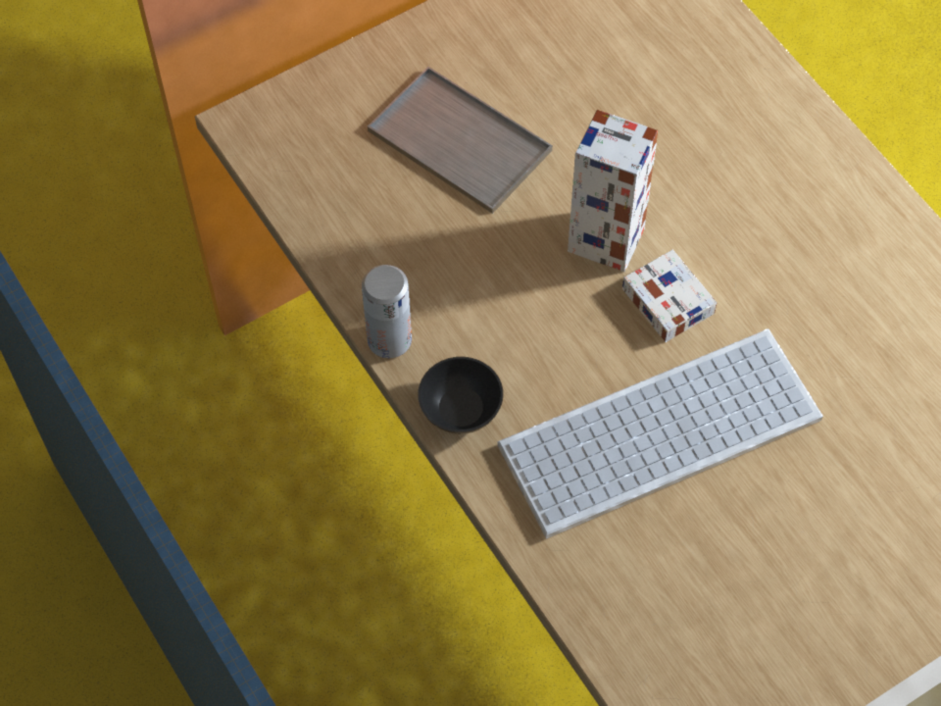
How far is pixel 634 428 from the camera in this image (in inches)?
83.78

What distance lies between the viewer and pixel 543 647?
8.910 ft

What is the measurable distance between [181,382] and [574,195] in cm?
100.2

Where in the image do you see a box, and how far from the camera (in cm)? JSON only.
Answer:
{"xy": [611, 189], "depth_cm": 211.5}

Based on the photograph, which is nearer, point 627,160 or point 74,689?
point 627,160

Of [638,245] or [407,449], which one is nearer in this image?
[638,245]

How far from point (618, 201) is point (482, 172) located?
25.3cm

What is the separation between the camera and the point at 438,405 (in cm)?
215.9

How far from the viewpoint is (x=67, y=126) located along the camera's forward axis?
318.4cm

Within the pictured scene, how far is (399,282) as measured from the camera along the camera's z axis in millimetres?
2089

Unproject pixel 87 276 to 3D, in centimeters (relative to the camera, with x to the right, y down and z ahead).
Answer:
(-63.3, -12.7, 303.5)

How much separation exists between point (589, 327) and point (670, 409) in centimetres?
15.1

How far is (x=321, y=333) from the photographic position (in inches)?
117.29

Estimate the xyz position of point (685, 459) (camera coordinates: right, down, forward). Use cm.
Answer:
(24.7, 12.2, 210.8)

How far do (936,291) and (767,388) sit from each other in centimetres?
26.1

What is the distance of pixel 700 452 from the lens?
2113 mm

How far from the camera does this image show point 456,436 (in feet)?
7.03

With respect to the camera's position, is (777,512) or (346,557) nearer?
(777,512)
